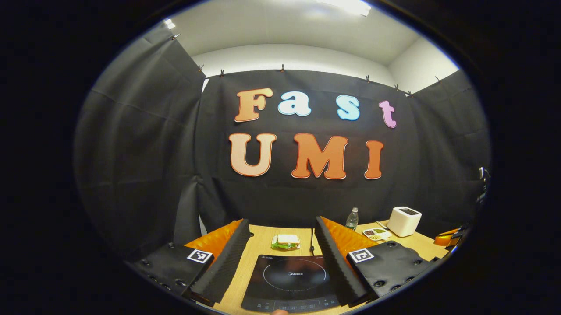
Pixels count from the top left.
**Estimate how far from the lens the spot at pixel column 303, row 262 is. Don't use digits.**
thirty-seven centimetres

**How far from the camera would you say the spot at pixel column 171, row 220 is? Don't use digits.**
fifty-three centimetres

**Looking at this photo, is the spot at pixel column 264, row 211 or the spot at pixel column 293, row 244 farther from where the picture was taken?**
the spot at pixel column 264, row 211

**Camera-to-spot at pixel column 278, row 172 range? Don't use digits.**
eighty-seven centimetres

**Is the spot at pixel column 215, row 157 more distant from the camera than 50 centimetres?**
yes

